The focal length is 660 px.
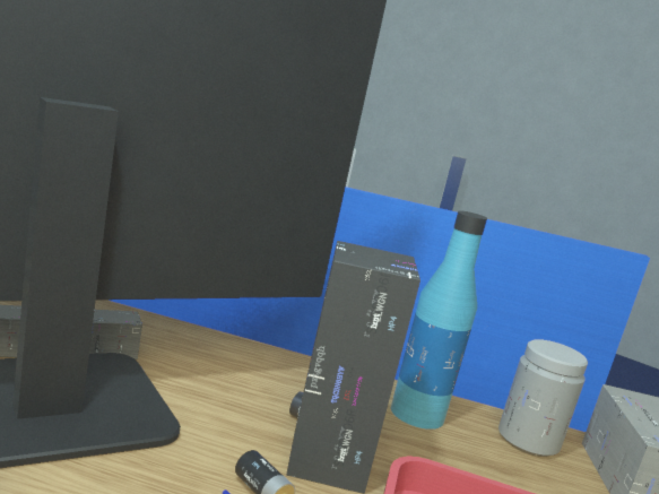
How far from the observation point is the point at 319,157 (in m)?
0.664

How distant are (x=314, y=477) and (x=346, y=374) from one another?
10.2cm

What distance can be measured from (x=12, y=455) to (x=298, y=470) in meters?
0.235

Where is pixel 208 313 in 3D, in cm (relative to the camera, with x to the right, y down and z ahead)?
(-21.2, 11.7, 114.7)

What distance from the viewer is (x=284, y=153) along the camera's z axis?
0.640m

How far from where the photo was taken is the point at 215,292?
64.7 centimetres

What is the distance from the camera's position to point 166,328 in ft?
2.683

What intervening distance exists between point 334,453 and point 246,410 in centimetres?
13.3

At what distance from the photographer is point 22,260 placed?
0.533m

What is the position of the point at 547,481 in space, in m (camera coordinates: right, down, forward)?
(0.214, 0.231, 0.671)

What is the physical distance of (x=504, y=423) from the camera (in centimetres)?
72.9

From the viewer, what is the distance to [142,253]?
59.1 centimetres

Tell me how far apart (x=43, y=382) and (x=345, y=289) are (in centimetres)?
27.0

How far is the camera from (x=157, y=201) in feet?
1.914
